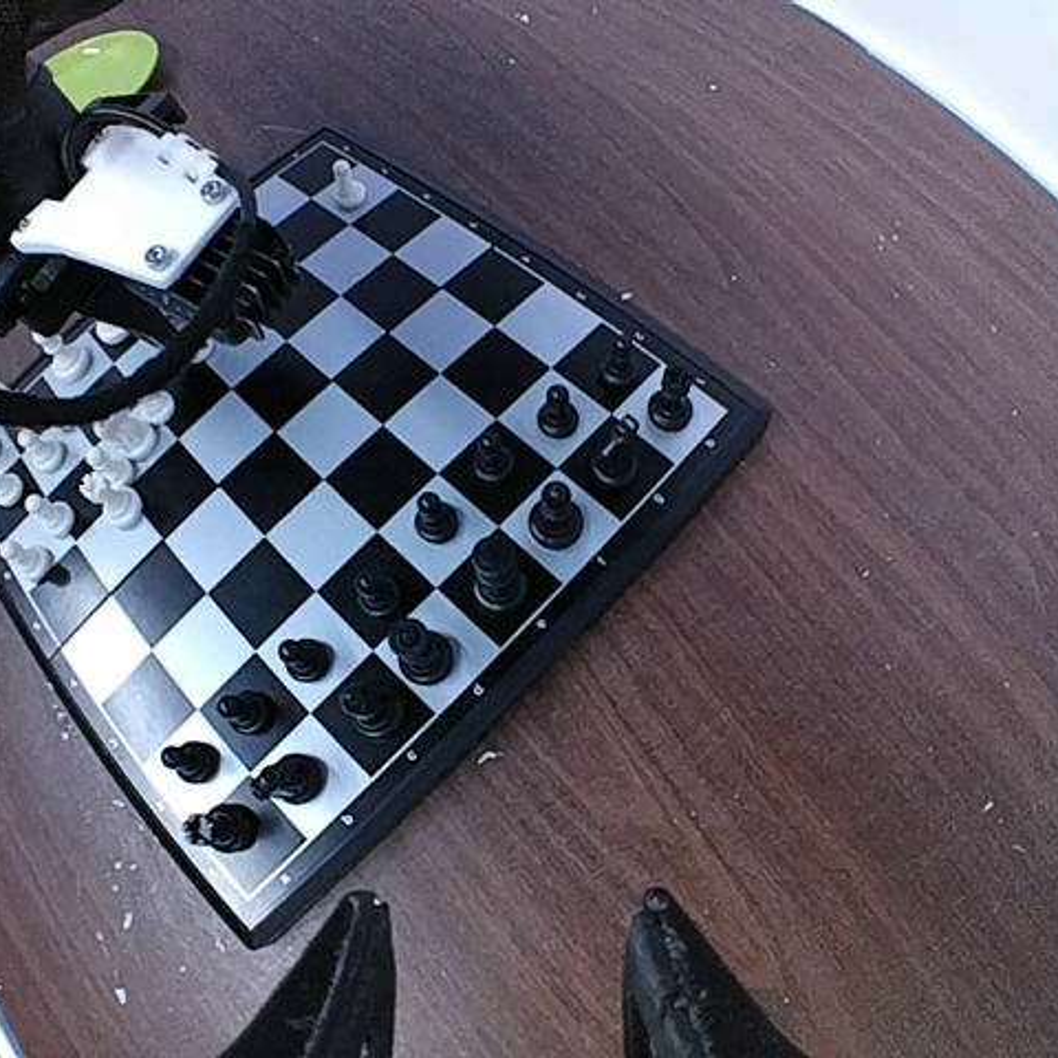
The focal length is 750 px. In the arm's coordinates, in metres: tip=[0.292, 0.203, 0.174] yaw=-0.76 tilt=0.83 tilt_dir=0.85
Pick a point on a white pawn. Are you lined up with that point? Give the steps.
White pawn: at (54, 516)
Going straight down, the gripper lands at: (531, 869)
Gap right in the image ≈ -0.196 m
Gap up in the image ≈ 0.131 m
Image right, in the arm's axes = (cos(yaw), sin(yaw)) = (cos(-0.76), sin(-0.76)) = (0.725, -0.689)
Image up, in the arm's axes = (-sin(yaw), cos(yaw)) = (0.689, 0.725)
Move = gap right * image right + gap up * image up = -0.196 * (0.725, -0.689) + 0.131 * (0.689, 0.725) = (-0.052, 0.230) m
Goal = tip + move = (0.292, 0.203) + (-0.052, 0.230) = (0.240, 0.433) m
Length of the move = sqrt((-0.052)^2 + 0.230^2) = 0.236 m
Lined up (within 0.02 m)? 0.236 >= 0.02, so no
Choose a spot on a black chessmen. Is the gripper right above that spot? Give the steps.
Black chessmen: at (190, 761)
Going straight down, the gripper lands at: (531, 869)
Gap right in the image ≈ -0.115 m
Gap up in the image ≈ 0.034 m
Image right, in the arm's axes = (cos(yaw), sin(yaw)) = (cos(-0.76), sin(-0.76)) = (0.725, -0.689)
Image up, in the arm's axes = (-sin(yaw), cos(yaw)) = (0.689, 0.725)
Move = gap right * image right + gap up * image up = -0.115 * (0.725, -0.689) + 0.034 * (0.689, 0.725) = (-0.060, 0.104) m
Goal = tip + move = (0.292, 0.203) + (-0.060, 0.104) = (0.232, 0.307) m
Length of the move = sqrt((-0.060)^2 + 0.104^2) = 0.120 m
Lined up (within 0.02 m)? 0.120 >= 0.02, so no
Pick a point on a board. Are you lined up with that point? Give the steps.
Board: at (426, 336)
Going straight down, the gripper lands at: (531, 869)
Gap right in the image ≈ -0.037 m
Gap up in the image ≈ 0.207 m
Image right, in the arm's axes = (cos(yaw), sin(yaw)) = (cos(-0.76), sin(-0.76)) = (0.725, -0.689)
Image up, in the arm's axes = (-sin(yaw), cos(yaw)) = (0.689, 0.725)
Move = gap right * image right + gap up * image up = -0.037 * (0.725, -0.689) + 0.207 * (0.689, 0.725) = (0.116, 0.176) m
Goal = tip + move = (0.292, 0.203) + (0.116, 0.176) = (0.408, 0.379) m
Length of the move = sqrt(0.116^2 + 0.176^2) = 0.211 m
Lined up (within 0.02 m)? 0.211 >= 0.02, so no
